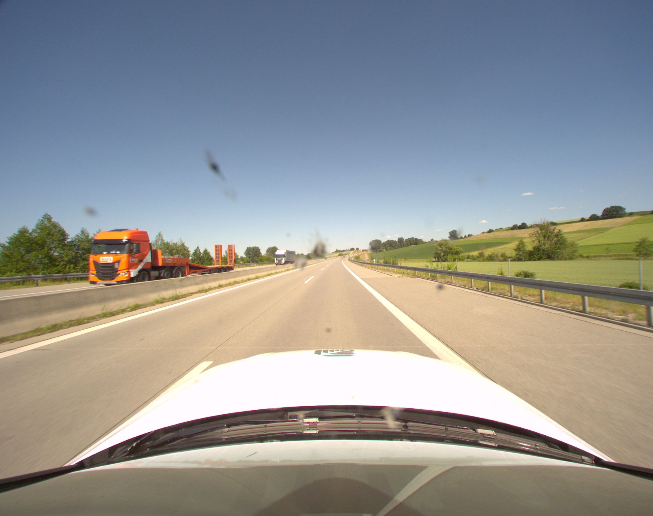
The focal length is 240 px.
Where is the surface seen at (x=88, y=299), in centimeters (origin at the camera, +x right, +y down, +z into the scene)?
(-665, 115, 670)

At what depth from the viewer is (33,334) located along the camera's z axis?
16.8 ft

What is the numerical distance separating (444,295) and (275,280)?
11.9 metres

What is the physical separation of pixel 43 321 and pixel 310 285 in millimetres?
10269

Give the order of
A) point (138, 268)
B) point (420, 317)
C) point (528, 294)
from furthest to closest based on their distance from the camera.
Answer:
point (138, 268) → point (528, 294) → point (420, 317)

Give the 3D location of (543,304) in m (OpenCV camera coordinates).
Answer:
(6.50, 1.46, 7.47)

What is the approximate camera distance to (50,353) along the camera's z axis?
4140 mm

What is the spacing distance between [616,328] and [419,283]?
930 centimetres

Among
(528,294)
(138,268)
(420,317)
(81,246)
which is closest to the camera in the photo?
(420,317)

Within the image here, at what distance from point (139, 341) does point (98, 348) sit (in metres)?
0.58

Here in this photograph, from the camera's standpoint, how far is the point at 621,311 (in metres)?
6.40

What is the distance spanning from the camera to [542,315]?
629 centimetres

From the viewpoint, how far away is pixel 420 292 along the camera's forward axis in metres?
10.7

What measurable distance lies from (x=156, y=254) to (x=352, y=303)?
1682cm

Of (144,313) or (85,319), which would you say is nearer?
(85,319)

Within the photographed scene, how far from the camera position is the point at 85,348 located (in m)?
4.37

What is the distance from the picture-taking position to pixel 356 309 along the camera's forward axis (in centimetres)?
735

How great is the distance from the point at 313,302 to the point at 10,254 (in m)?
26.6

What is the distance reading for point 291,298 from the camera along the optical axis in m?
9.54

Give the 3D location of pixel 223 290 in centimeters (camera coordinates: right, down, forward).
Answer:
(-542, 170, 1231)

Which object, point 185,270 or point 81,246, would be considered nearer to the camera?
point 185,270

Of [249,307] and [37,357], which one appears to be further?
[249,307]

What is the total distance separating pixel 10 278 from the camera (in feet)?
51.2
